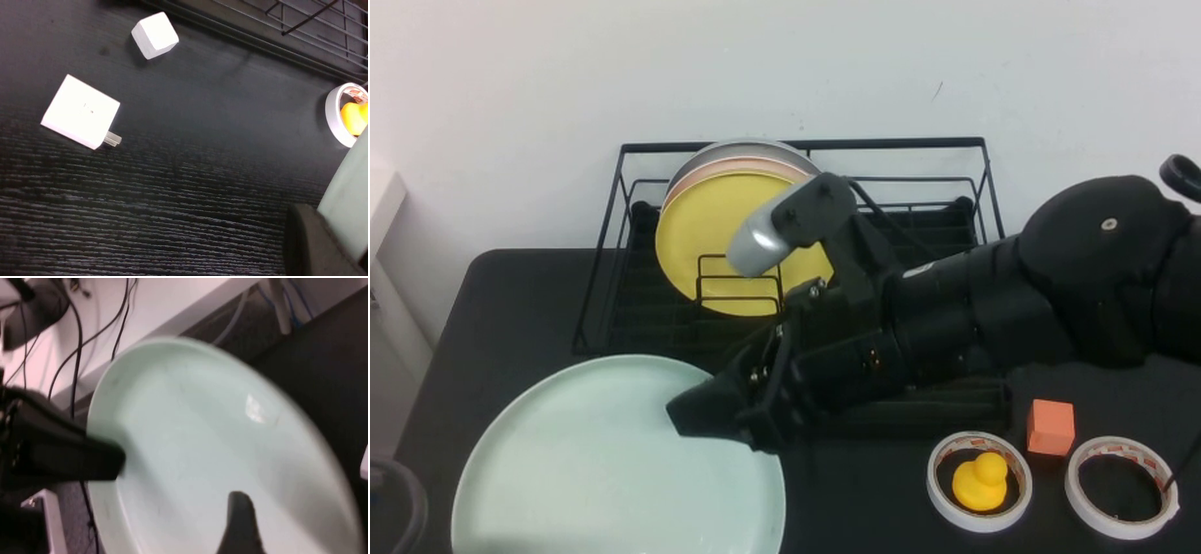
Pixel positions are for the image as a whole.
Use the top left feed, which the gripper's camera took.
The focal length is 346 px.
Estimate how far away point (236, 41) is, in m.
0.466
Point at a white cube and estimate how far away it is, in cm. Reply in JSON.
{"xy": [154, 35], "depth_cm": 37.4}
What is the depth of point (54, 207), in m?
0.311
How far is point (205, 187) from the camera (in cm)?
38.9
